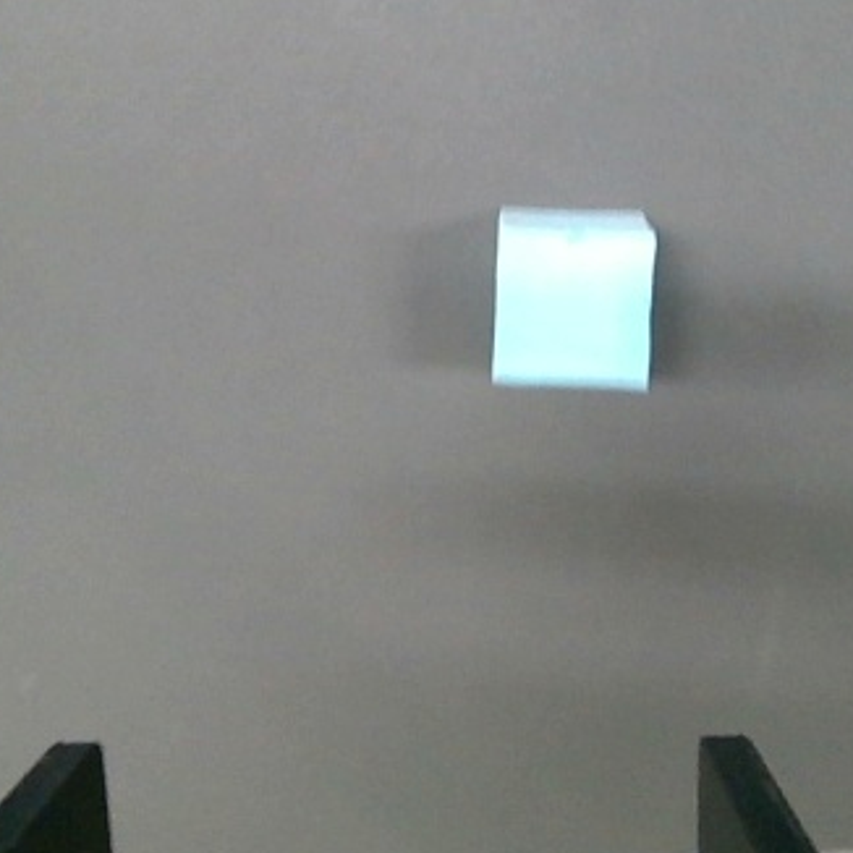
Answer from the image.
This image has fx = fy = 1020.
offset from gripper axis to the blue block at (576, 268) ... right 49 millimetres, up 100 millimetres
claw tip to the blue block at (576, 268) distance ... 252 millimetres
